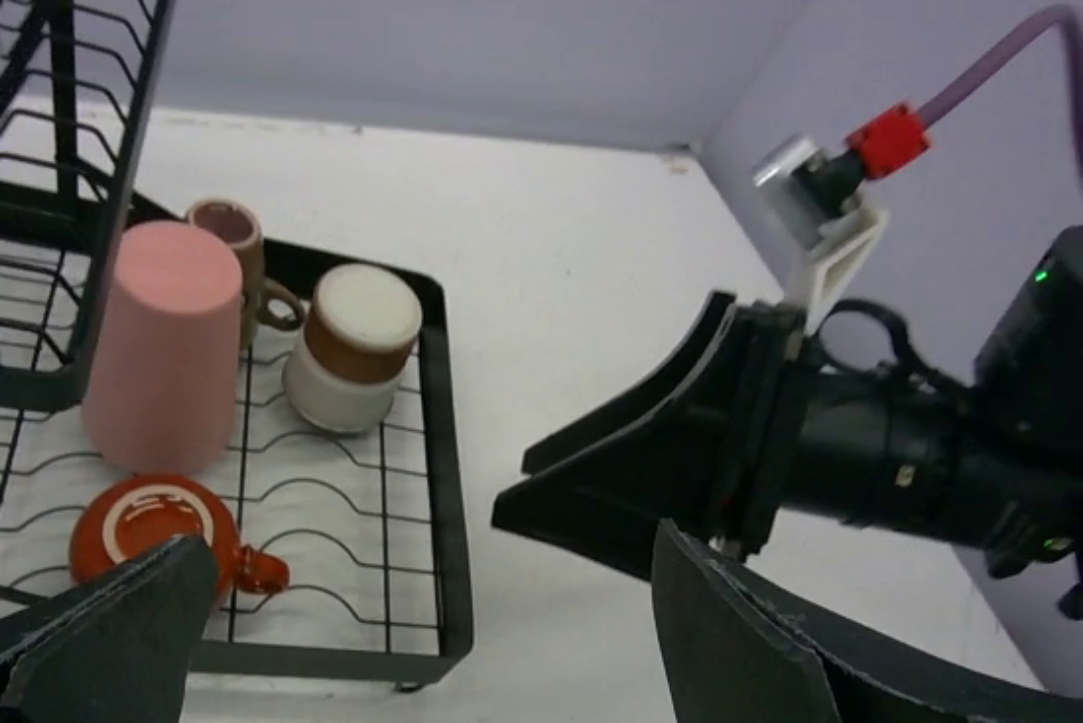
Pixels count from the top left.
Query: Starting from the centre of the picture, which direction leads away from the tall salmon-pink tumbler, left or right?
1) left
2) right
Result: 2
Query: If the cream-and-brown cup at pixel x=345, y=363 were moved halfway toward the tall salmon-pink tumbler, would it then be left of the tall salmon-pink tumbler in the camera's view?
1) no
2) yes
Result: 1
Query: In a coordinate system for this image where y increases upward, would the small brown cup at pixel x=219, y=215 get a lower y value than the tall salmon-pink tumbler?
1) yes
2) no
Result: 2
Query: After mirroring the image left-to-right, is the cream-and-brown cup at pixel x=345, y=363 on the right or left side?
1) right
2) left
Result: 1
